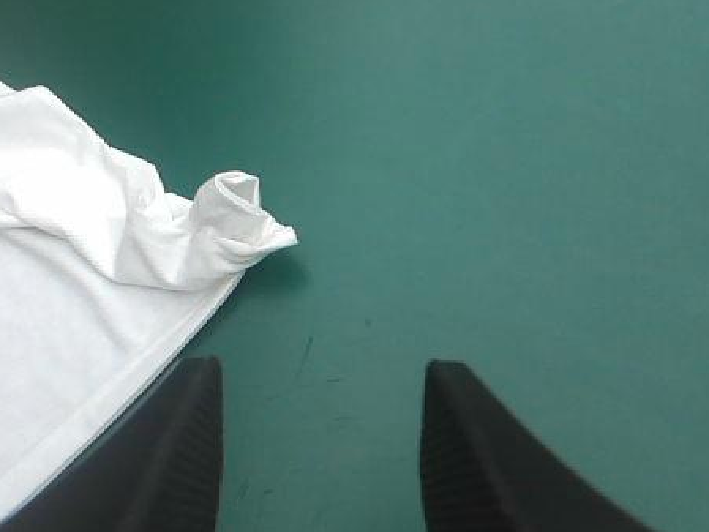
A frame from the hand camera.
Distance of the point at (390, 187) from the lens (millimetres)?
483
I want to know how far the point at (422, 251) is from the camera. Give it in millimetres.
468
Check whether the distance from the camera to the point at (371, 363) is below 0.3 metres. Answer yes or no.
no
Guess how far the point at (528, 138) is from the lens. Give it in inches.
19.2
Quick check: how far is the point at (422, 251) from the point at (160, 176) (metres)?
0.174
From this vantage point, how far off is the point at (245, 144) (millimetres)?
499
